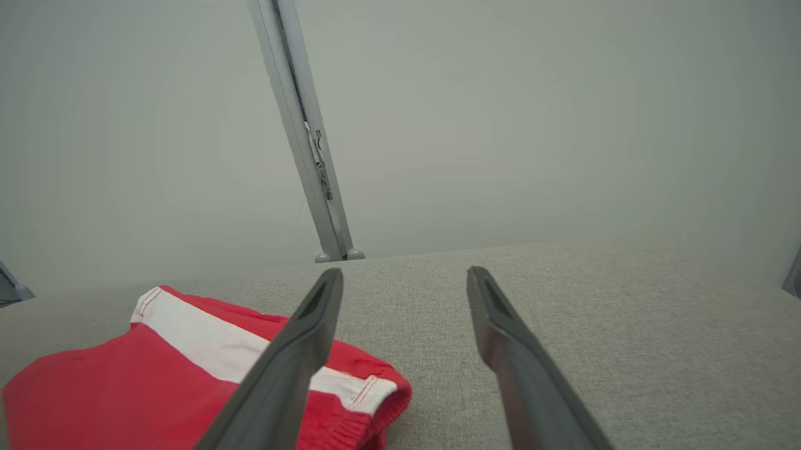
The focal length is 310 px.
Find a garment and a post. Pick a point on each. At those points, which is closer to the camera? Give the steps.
Garment: at (124, 387), depth ≈ 22.6 cm
Post: at (306, 138), depth ≈ 61.7 cm
Depths: 22.6 < 61.7
Closer to the camera: garment
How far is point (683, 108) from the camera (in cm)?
50.6
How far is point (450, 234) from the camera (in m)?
0.680
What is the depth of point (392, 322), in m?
0.272
